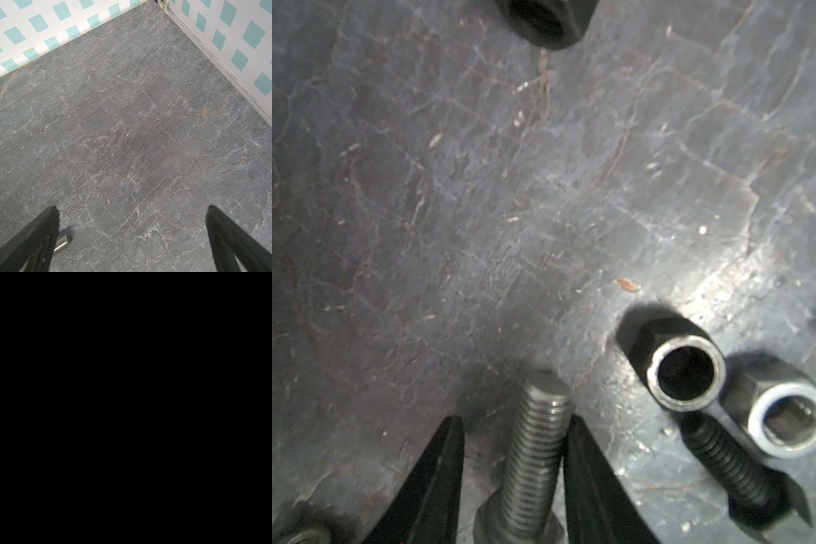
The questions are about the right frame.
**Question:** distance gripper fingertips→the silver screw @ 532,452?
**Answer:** 15 millimeters.

